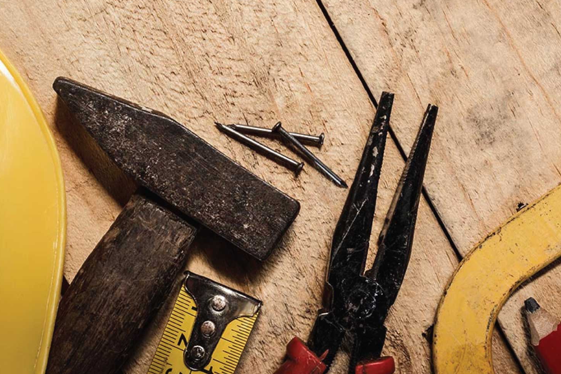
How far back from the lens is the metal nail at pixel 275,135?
29.5 cm.
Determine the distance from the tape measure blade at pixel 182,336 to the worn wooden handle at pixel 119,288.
2.9 cm.
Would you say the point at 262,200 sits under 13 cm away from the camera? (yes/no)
No.
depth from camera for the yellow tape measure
27.8 cm.
